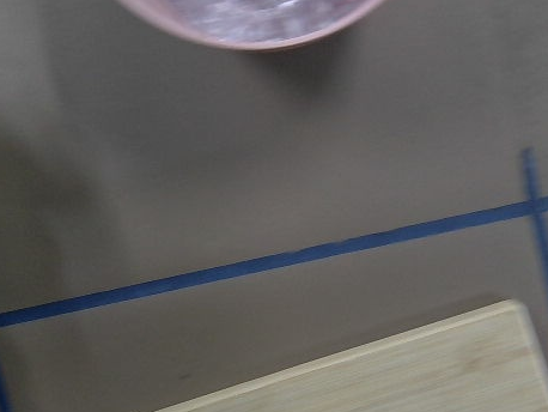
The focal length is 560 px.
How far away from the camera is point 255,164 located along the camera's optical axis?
0.391 meters

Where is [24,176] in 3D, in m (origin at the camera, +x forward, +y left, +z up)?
(0.400, 0.179, 0.021)

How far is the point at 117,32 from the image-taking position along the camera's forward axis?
0.392 m

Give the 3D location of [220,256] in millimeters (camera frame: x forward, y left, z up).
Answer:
(394, 38, -36)

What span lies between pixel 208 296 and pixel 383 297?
0.123m

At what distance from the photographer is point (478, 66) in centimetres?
37.9

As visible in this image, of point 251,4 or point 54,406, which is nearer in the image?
point 251,4

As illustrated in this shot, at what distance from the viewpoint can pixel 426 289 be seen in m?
0.386

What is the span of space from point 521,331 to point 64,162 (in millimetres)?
335

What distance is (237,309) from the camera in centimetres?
39.5

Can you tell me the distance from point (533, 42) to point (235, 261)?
252 mm

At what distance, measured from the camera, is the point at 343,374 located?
0.378 metres

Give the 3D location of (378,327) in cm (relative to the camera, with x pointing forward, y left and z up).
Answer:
(38.9, -7.3, -8.5)

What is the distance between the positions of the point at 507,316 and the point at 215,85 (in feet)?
0.828

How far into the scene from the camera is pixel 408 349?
0.374 meters

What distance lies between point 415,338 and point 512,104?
0.171 meters

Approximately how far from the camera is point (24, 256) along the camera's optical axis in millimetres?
402

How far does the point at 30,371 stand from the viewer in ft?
1.328

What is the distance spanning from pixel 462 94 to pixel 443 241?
101 mm
